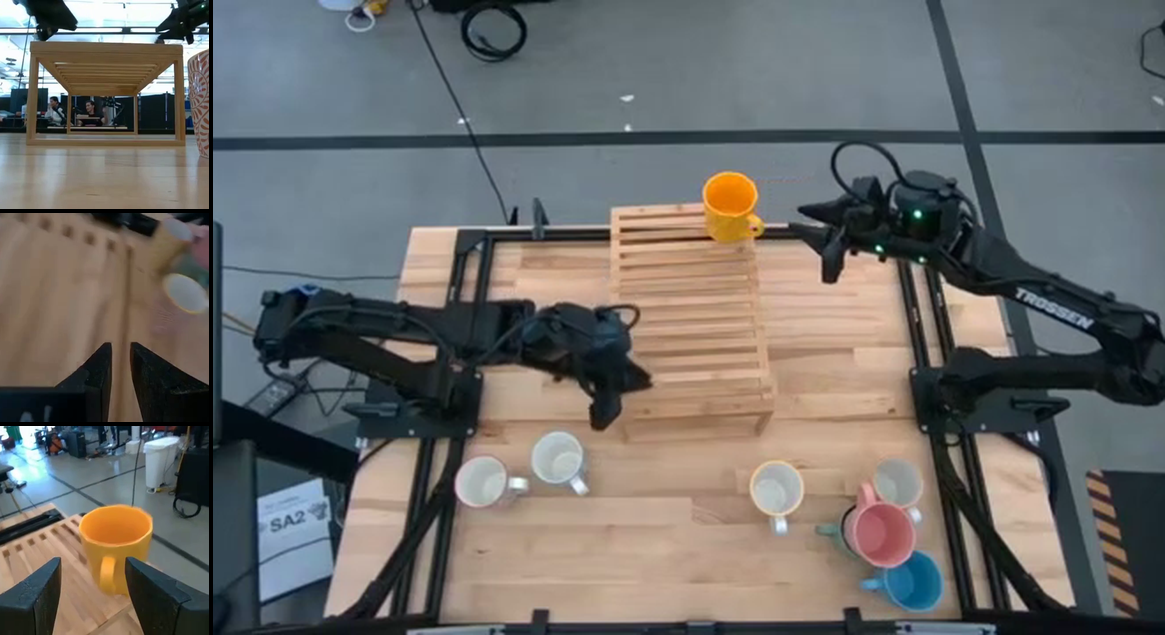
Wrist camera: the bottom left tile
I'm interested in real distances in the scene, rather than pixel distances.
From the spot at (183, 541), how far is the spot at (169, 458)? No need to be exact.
1.3 m
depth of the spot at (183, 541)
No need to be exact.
1.9 m
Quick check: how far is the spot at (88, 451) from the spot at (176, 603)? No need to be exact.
5.0 m
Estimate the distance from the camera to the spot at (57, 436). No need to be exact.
4.6 m
